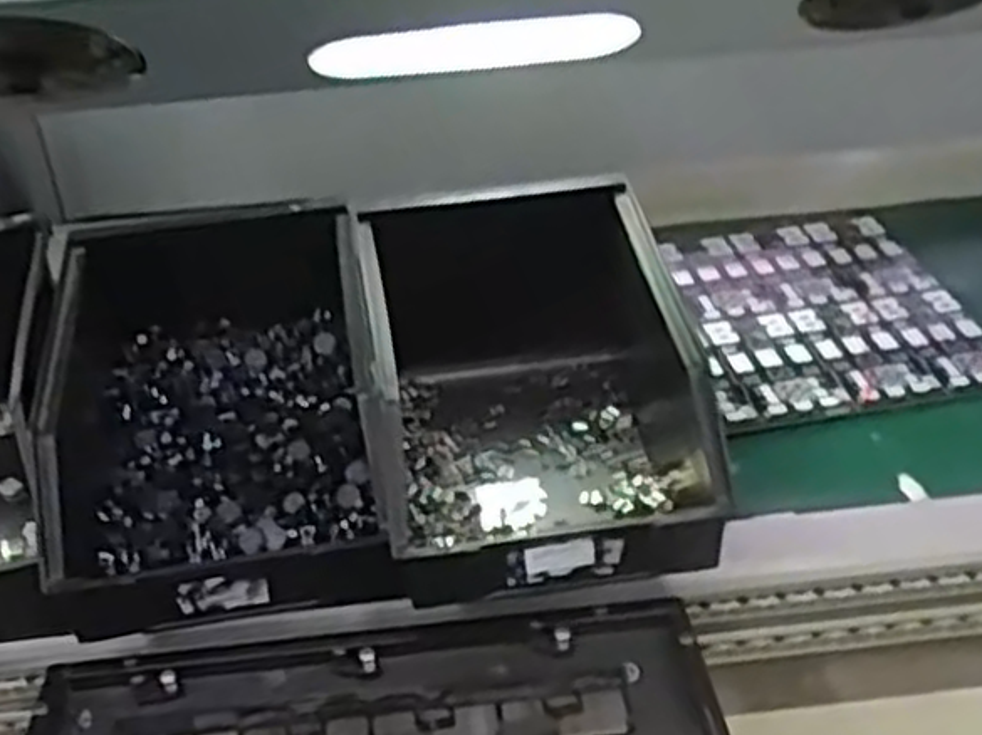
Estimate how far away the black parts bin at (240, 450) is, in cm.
59.0
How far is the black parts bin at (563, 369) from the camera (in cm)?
58.9
